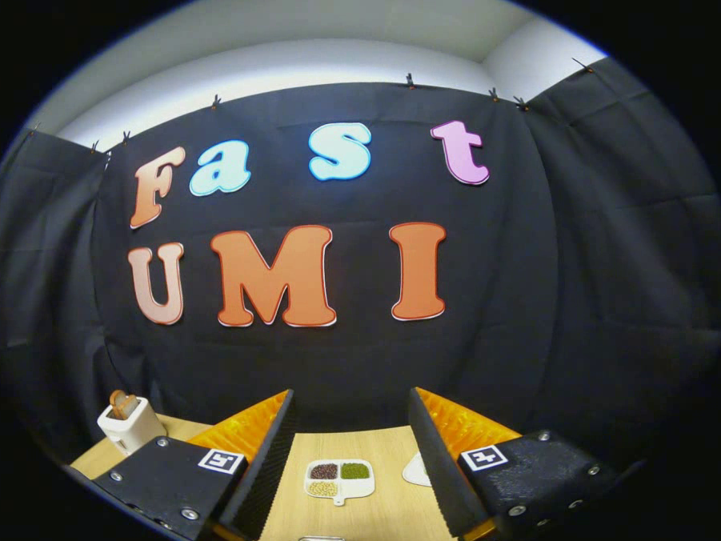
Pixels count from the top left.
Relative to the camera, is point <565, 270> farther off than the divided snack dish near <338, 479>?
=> Yes
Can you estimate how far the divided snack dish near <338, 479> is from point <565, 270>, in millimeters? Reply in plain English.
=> 929 millimetres
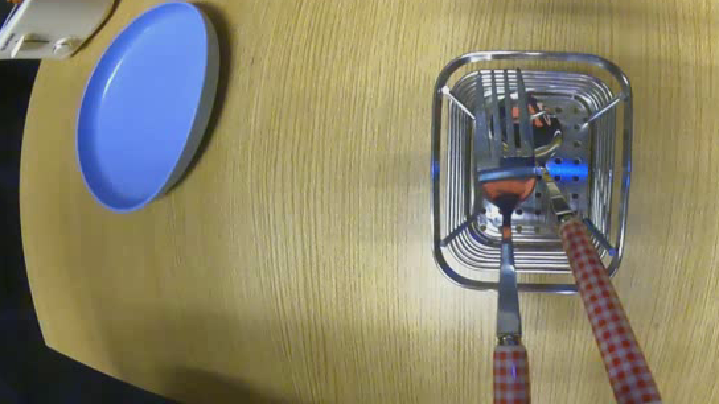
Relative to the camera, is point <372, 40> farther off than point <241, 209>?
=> No
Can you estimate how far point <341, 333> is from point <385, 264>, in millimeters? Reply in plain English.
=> 71 millimetres
